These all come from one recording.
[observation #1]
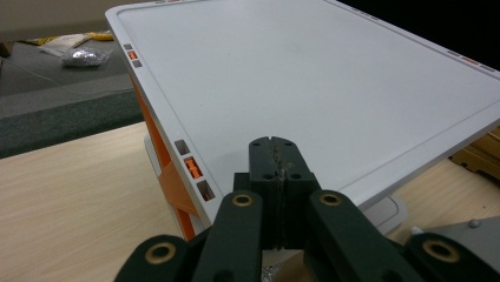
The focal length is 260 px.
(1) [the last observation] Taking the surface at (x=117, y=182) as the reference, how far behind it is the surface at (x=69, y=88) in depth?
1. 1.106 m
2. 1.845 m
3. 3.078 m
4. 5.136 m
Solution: 1
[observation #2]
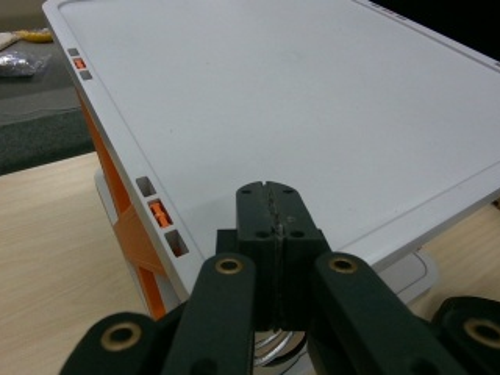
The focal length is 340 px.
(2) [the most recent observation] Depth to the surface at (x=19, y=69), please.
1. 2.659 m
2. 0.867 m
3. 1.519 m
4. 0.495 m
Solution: 3
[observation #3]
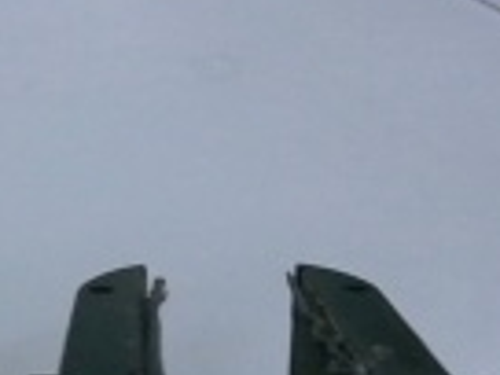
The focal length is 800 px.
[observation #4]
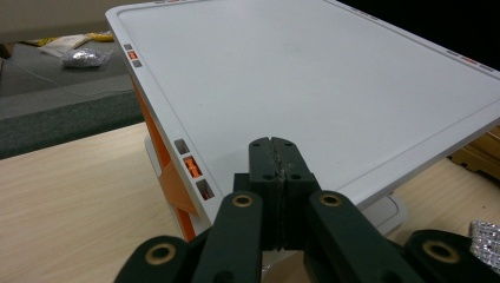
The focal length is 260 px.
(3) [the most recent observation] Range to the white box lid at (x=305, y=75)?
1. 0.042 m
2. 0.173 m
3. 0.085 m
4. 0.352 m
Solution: 2
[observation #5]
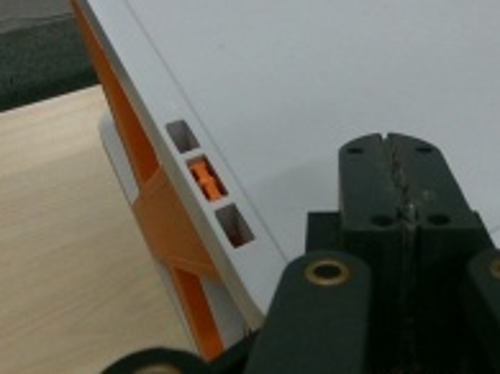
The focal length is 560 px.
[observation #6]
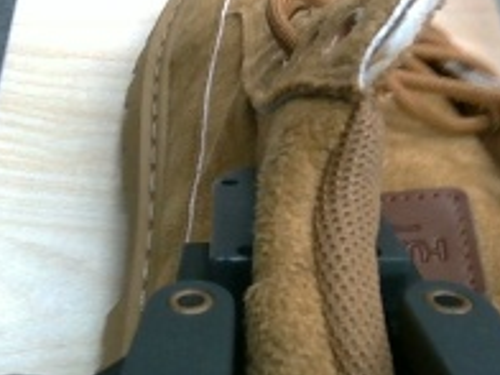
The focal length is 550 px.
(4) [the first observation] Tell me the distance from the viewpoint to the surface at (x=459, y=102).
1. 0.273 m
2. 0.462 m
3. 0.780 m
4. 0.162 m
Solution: 4
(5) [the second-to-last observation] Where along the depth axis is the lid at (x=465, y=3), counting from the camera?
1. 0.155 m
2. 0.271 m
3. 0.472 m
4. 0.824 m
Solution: 1
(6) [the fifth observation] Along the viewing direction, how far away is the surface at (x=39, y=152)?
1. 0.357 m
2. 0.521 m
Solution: 1
